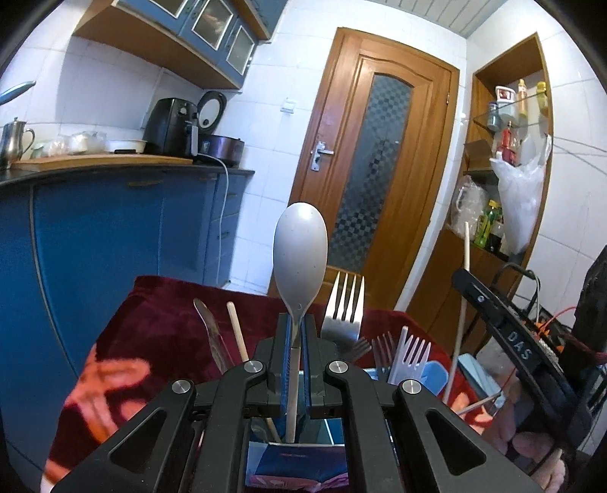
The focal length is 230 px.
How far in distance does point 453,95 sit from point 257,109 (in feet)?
4.227

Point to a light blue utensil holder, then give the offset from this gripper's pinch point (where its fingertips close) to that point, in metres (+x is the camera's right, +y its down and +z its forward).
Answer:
(429, 376), offset (0.132, 0.082, 0.058)

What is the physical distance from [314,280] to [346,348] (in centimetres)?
6.2

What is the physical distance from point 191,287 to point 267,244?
112.8 cm

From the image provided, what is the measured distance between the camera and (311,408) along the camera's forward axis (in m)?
0.065

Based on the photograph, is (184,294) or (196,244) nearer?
(184,294)

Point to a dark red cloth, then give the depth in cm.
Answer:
(163, 303), 32.5 cm

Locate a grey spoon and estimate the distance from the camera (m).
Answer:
(301, 258), 0.112 m

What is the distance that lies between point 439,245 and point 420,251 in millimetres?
199

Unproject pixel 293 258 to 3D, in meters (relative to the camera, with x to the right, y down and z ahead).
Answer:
(-0.002, -0.001, 0.112)

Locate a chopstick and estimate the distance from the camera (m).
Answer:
(237, 330), 0.143 m

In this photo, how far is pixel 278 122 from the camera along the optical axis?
124.6cm

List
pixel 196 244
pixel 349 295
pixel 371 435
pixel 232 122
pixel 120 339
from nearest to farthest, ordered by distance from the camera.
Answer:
pixel 371 435, pixel 349 295, pixel 120 339, pixel 196 244, pixel 232 122

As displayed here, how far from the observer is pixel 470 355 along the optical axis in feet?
1.519

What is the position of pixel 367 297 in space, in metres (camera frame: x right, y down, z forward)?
(0.461, 0.253, 1.503)

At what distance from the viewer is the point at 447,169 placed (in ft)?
3.832

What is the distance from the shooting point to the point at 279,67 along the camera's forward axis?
1.113 metres

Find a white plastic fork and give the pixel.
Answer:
(414,353)

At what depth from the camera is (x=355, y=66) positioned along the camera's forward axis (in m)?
1.036

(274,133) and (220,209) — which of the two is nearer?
(220,209)

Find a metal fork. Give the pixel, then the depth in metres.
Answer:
(342, 310), 0.158 metres

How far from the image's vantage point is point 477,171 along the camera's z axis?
87.2cm

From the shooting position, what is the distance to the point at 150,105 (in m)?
0.847
